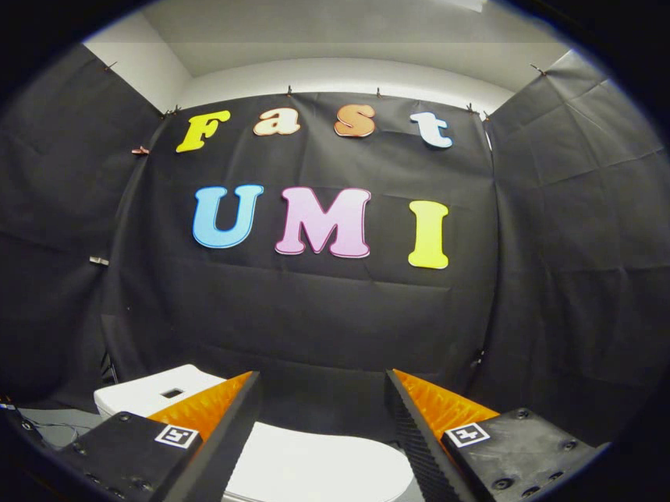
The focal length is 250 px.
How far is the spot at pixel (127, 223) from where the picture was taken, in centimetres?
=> It's 101.4 centimetres away.
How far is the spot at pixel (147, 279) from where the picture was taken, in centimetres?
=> It's 99.6 centimetres away.
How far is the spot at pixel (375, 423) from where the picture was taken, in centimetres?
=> It's 86.1 centimetres away.
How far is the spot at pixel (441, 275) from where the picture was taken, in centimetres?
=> It's 97.0 centimetres away.
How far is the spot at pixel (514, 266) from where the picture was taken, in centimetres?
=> It's 86.9 centimetres away.
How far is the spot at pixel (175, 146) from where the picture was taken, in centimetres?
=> It's 115.0 centimetres away.
